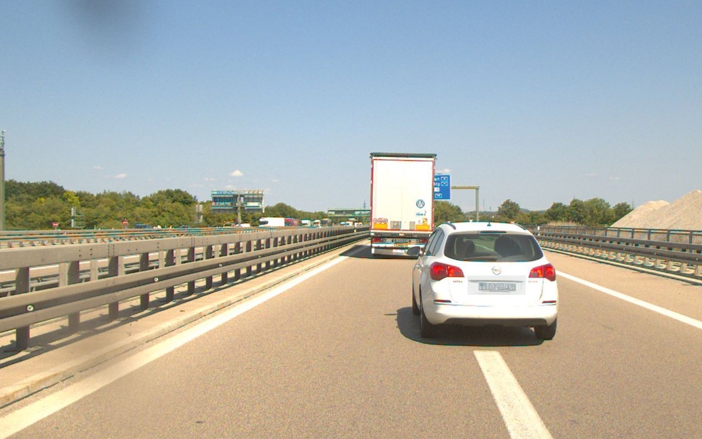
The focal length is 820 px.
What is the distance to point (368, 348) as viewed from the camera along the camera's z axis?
32.4ft

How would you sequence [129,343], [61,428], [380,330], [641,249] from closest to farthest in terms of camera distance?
[61,428], [129,343], [380,330], [641,249]

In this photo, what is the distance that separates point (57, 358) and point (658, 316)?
30.5 ft

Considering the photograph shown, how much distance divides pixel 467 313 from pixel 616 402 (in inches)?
102

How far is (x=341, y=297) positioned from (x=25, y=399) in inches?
379

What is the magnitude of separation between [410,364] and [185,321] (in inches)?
173

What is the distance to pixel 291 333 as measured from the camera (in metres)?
11.1

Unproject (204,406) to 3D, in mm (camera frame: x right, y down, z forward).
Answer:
(-1211, 1476, 6920)

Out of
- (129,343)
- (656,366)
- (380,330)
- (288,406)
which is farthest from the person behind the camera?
(380,330)

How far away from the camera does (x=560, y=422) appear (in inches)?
251

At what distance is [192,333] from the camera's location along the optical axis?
11112mm

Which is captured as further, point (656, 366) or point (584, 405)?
point (656, 366)

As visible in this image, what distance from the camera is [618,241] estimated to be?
3227cm

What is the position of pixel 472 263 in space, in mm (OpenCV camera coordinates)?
(1386, 479, 9361)

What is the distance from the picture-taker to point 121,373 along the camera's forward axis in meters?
8.33

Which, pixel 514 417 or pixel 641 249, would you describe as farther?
pixel 641 249

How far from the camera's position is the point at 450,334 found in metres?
9.30

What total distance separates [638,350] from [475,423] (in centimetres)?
434

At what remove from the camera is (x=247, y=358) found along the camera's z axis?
30.2ft

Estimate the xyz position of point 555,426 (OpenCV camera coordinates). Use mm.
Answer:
(1544, 1495, 6173)

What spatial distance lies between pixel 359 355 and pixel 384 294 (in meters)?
7.79

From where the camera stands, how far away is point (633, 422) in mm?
6361

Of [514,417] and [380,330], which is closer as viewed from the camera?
[514,417]
